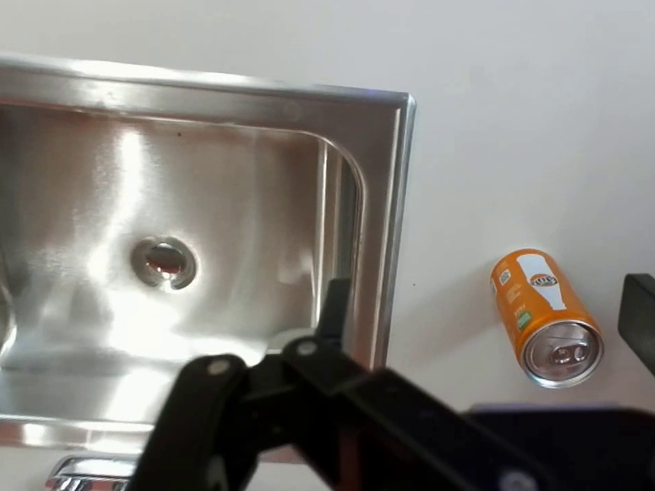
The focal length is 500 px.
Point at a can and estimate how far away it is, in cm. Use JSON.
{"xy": [550, 326], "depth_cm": 31.5}
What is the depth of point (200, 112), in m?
0.358
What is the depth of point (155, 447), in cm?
8.4
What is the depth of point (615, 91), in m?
0.353
